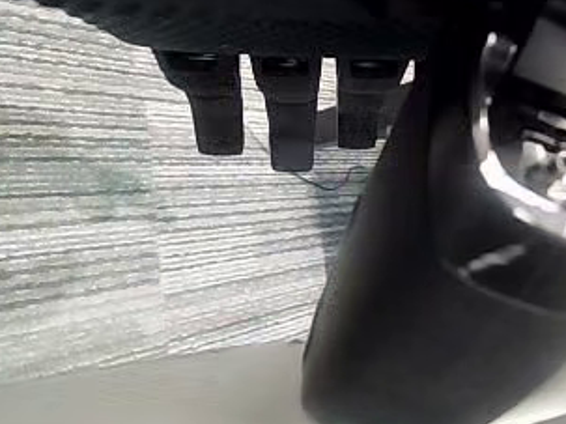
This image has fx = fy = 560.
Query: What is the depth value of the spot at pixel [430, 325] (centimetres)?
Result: 7.2
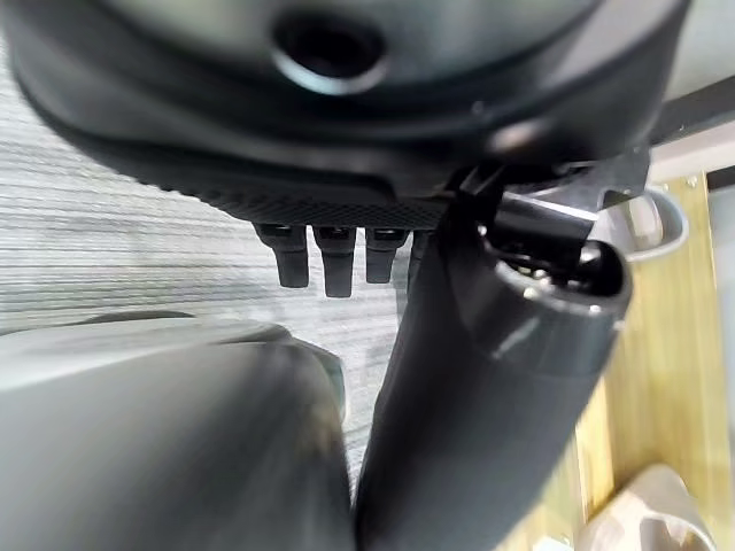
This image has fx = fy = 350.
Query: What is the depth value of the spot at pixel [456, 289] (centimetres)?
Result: 6.3
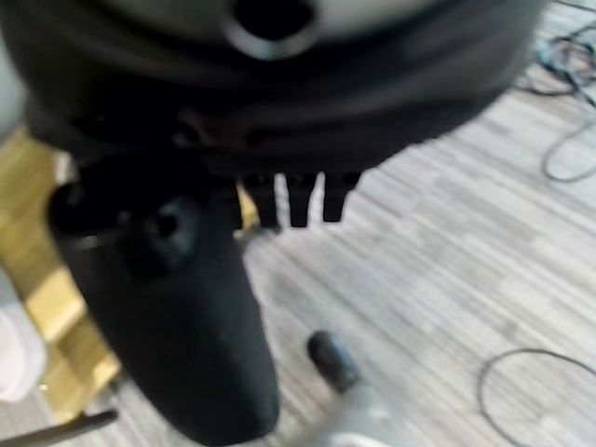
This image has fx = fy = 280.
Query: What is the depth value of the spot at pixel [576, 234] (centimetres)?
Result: 54.9
